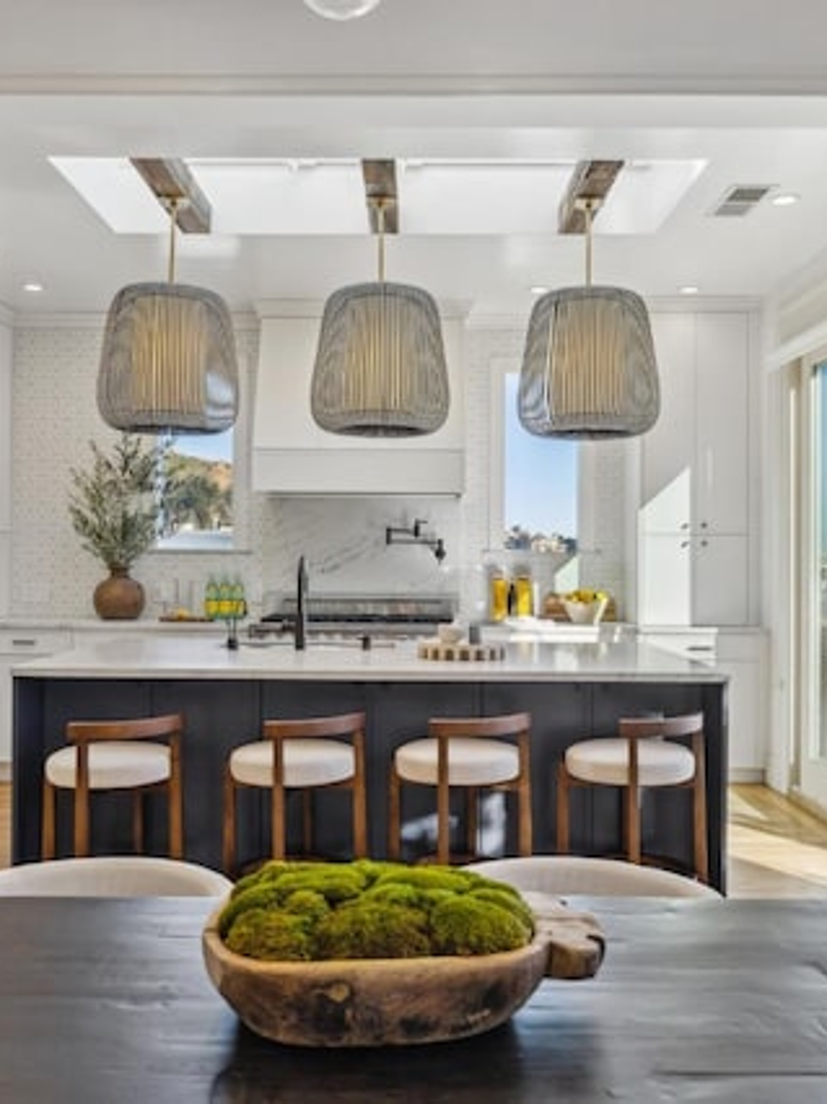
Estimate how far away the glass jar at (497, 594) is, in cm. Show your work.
Edge pixels: (497, 567), (497, 621)
Real size ≈ 32.6 cm
Size in the image = 621 - 567 = 54 px
Focal length ≈ 950 px
Distance from the camera = focal length * real size / size in the image = 950 * 32.6 / 54 = 573.5 cm
